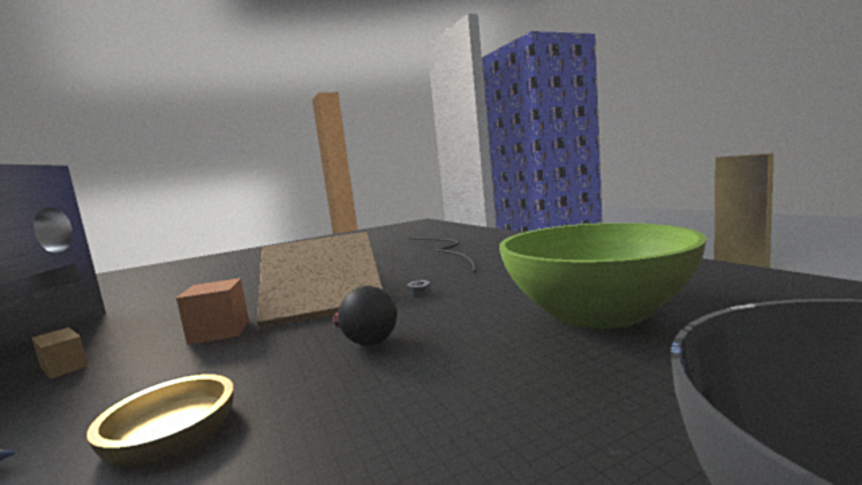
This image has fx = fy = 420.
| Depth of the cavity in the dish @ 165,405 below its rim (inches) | 0.4 inches |
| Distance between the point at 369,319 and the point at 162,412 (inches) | 4.7 inches |
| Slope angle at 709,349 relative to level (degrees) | 79° |
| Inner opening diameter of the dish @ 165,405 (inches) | 2.1 inches |
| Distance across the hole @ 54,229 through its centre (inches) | 1.7 inches |
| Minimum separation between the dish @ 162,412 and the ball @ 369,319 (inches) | 2.8 inches |
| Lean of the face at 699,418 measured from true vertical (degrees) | 5° |
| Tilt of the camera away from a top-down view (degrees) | 80° |
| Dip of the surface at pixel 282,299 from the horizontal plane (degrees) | 29° |
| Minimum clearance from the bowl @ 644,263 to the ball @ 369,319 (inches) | 3.1 inches |
